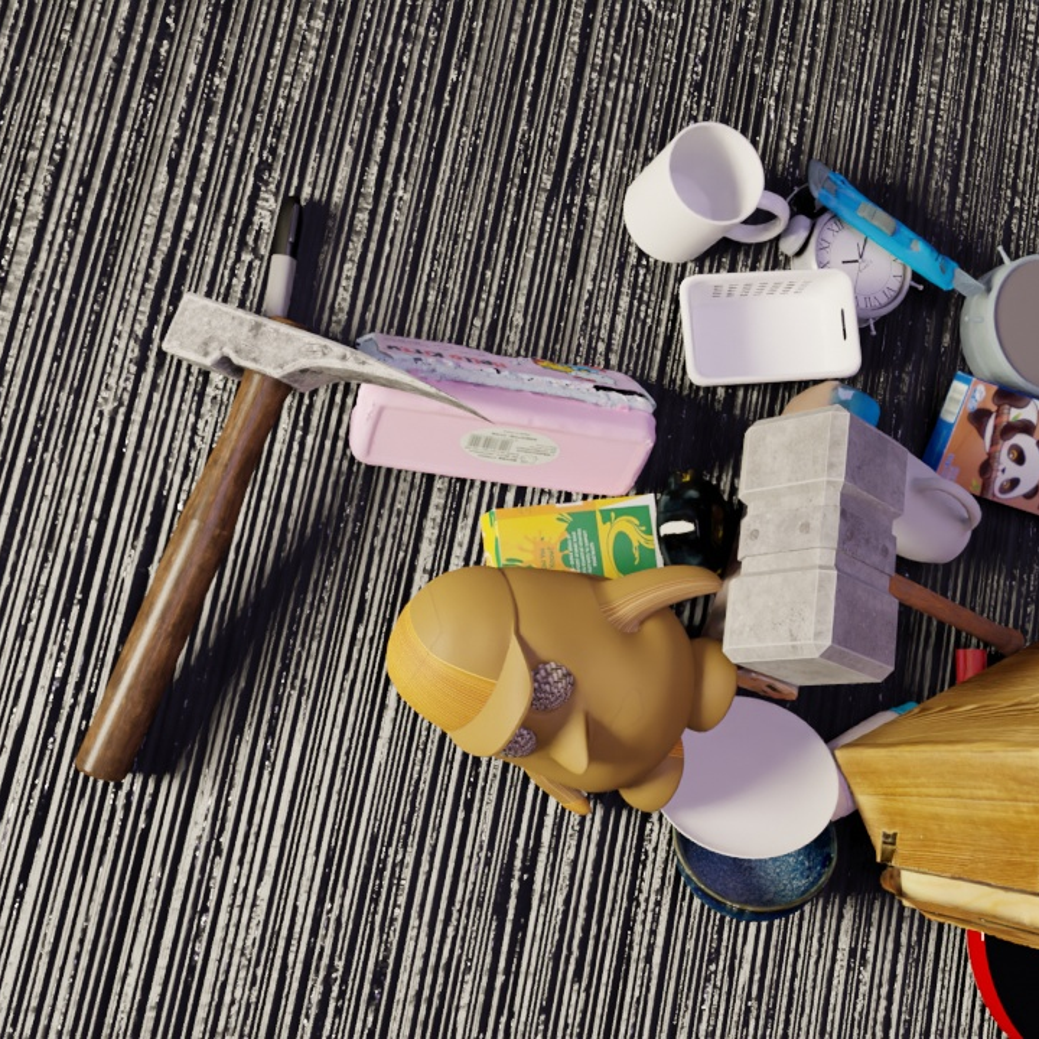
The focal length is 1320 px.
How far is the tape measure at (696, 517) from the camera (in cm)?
93.3
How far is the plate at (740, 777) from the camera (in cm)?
92.7
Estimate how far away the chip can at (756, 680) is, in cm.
96.7
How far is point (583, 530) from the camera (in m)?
0.90
